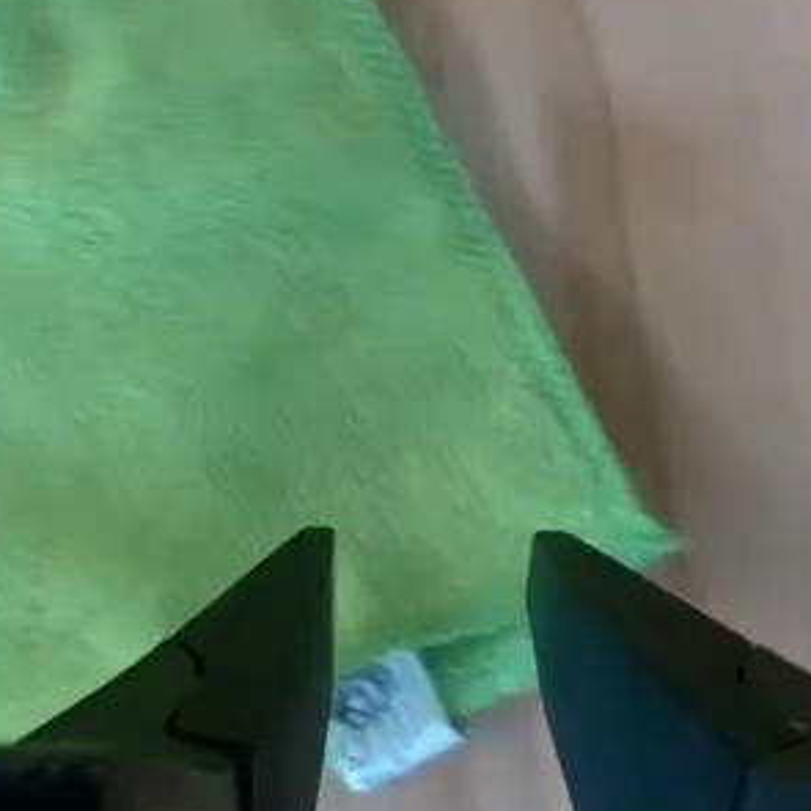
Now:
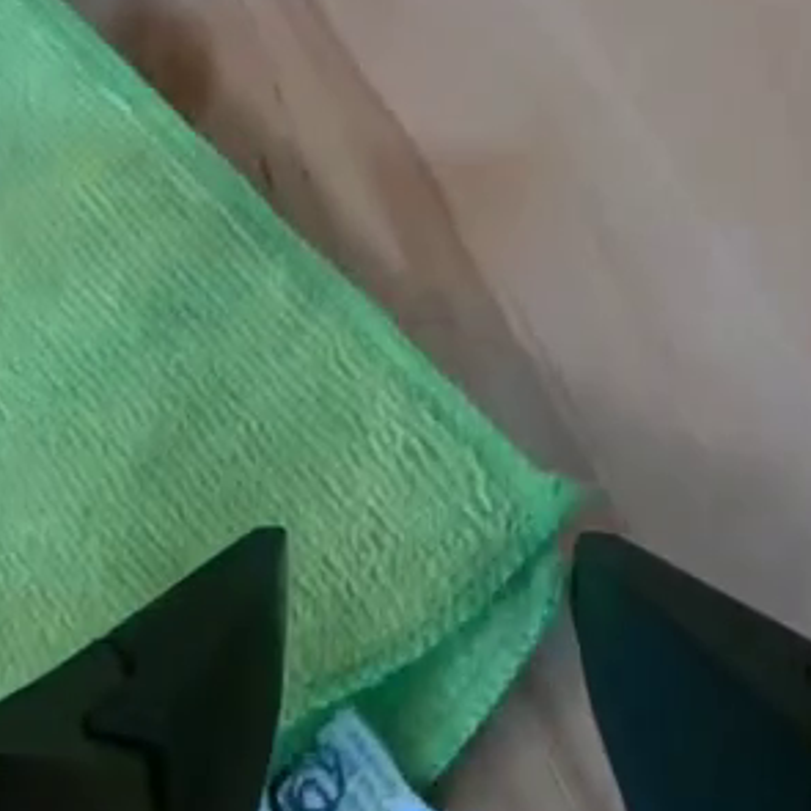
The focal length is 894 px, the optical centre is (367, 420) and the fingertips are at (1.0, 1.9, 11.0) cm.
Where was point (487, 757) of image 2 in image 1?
[516, 709]
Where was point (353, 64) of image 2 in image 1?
out of view
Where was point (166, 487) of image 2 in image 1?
[273, 396]
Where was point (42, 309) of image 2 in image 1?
[168, 162]
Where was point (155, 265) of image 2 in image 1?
[301, 153]
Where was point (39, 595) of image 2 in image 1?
[131, 460]
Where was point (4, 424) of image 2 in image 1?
[110, 275]
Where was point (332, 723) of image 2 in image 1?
[391, 655]
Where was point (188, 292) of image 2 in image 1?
[331, 195]
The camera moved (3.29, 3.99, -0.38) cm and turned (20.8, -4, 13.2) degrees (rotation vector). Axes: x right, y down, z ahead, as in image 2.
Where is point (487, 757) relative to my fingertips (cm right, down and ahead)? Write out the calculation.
In image 1: (516, 709)
Lens distortion: small
Corrected for the turn = (516, 709) rotated by (-20.8, 4, -13.2) degrees = (740, 1079)
Shift in y = 1079 − 757 = 322 px
Pixels from centre = 1079 − 420 = 659 px
Depth = (focal length × move down − pixels from centre × move ahead) / shift = (894 × 3.99 − 659 × (-0.38)) / 322 = (3567.06 − (-250.42)) / 322 = 3817.48 / 322 = 11.9 cm
Right of the camera = (x − centre x) × depth / focal length = (487 − 367) × 11.9 / 894 = 1.6 cm
Down from the camera = (y − centre y) × depth / focal length = (757 − 420) × 11.9 / 894 = 4.5 cm
Offset = (right, down, depth) − fingertips = (1.6, 4.5, 11.9) − (1.0, 1.9, 11.0) = (0.6, 2.6, 0.9) cm
If I closed now, would that point be between the fingertips? no
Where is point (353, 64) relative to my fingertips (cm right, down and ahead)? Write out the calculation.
In image 1: out of view, so can't triangulate
Depth by eye ≈ 16.0 cm
Right of the camera = (x − centre x) × depth / focal length = (353 − 367) × 16.0 / 894 = -0.3 cm
Down from the camera = (y − centre y) × depth / focal length = (64 − 420) × 16.0 / 894 = -6.4 cm
Offset = (right, down, depth) − fingertips = (-0.3, -6.4, 16.0) − (1.0, 1.9, 11.0) = (-1.3, -8.3, 5.0) cm
If I closed now, would that point be between the fingertips? no
